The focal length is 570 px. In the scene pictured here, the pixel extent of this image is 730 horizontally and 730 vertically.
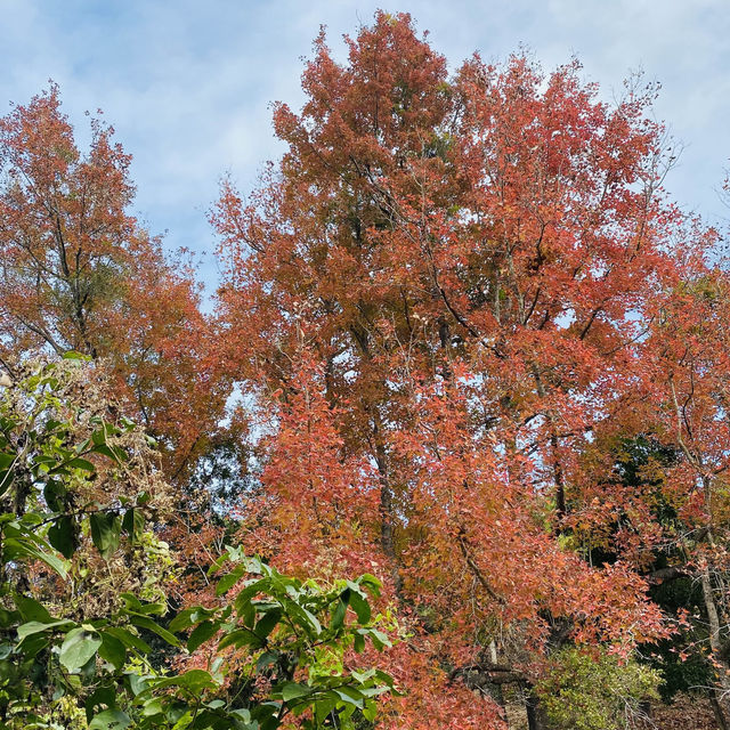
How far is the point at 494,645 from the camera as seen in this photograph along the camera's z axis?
953 cm

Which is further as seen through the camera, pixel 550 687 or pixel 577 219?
pixel 577 219

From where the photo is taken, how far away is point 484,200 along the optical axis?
987 cm

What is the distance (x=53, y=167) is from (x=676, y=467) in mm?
14362

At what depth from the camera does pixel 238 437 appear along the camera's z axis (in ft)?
50.7

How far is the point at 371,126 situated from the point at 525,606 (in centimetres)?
993

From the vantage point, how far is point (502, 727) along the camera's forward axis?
662 cm

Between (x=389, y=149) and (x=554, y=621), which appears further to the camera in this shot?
(x=389, y=149)

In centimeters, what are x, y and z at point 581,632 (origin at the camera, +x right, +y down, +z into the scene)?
(267, 331, 702)

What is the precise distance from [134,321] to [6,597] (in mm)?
14208

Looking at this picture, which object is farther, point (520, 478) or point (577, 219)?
point (577, 219)

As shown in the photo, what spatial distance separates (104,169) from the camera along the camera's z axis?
13359 mm

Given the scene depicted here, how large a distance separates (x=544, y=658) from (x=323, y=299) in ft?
25.5

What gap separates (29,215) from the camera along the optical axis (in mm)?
12836

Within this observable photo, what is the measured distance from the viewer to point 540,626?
7.71 meters

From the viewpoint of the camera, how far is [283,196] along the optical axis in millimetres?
13141

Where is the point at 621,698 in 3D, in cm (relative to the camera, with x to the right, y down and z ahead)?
(346, 451, 769)

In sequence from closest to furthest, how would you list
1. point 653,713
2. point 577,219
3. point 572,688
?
point 572,688
point 577,219
point 653,713

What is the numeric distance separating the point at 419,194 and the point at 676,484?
7.07 metres

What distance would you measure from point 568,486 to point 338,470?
17.7 feet

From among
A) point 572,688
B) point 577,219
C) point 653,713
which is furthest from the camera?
point 653,713

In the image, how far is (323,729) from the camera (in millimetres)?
1478

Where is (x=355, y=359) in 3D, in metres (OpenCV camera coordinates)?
(-0.22, -0.12, 12.88)
